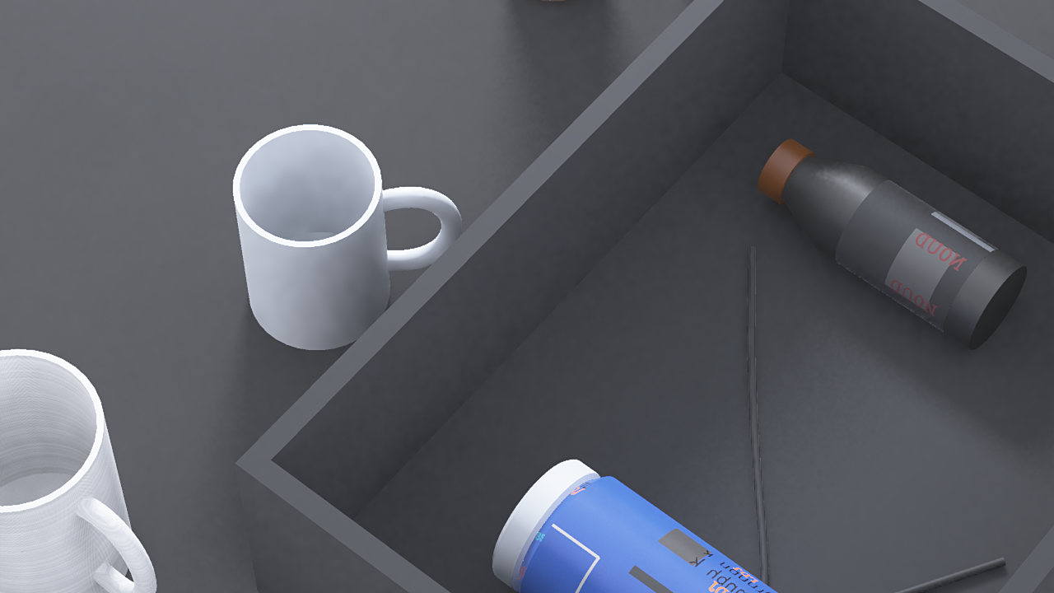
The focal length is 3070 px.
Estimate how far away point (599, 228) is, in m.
1.483
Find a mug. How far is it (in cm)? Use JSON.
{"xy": [319, 204], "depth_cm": 150.0}
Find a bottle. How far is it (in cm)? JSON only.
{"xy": [896, 242], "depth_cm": 146.1}
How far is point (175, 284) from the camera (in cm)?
151.0
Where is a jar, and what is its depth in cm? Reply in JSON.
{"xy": [606, 543], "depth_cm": 134.3}
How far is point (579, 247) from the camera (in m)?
1.475
